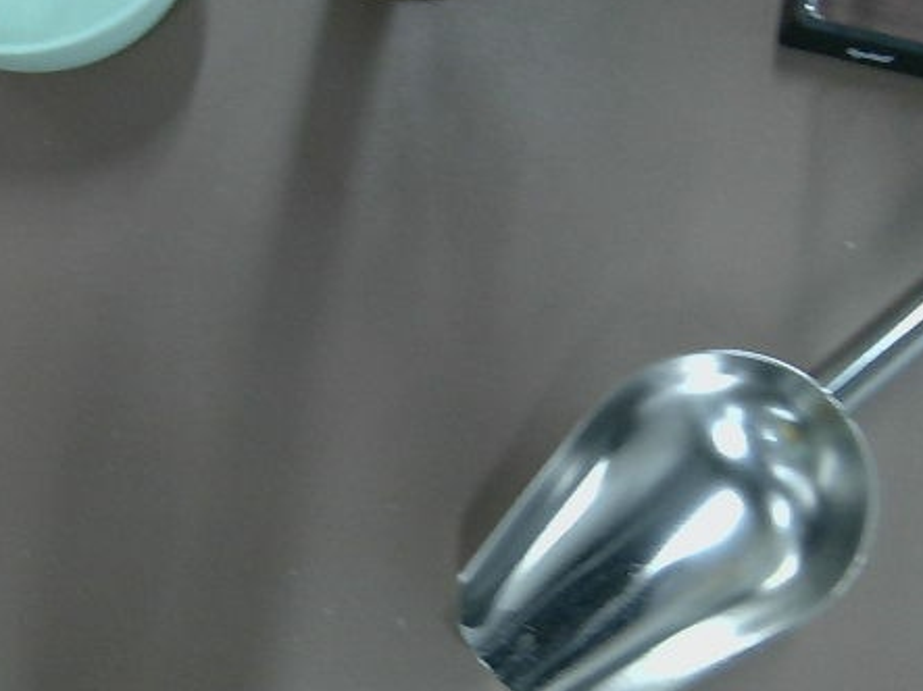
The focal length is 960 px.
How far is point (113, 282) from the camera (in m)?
0.36
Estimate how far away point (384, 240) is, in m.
0.37
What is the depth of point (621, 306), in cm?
36.5
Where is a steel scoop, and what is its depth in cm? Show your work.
Pixel: (703, 515)
Endpoints: (698, 352), (832, 596)
Span in pixels = √((832 - 698)² + (596 - 352)²) = 278 px
Real span ≈ 9.0 cm
Distance from the camera = focal length · real span / span in pixels = 960 · 9.0 / 278 = 31.1 cm
